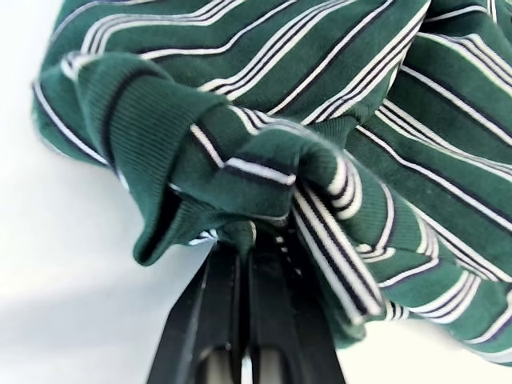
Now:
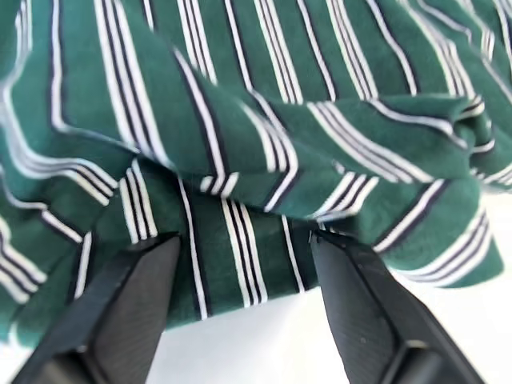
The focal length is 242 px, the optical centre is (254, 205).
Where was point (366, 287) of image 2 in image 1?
on the gripper
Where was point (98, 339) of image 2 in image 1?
on the gripper
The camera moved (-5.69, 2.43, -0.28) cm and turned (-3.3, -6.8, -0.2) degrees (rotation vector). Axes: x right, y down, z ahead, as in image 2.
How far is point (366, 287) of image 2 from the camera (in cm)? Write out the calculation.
In image 1: it moves with the camera, so can't triangulate
Depth ≈ 6.0 cm
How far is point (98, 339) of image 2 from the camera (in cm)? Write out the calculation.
In image 1: it moves with the camera, so can't triangulate
Depth ≈ 5.2 cm
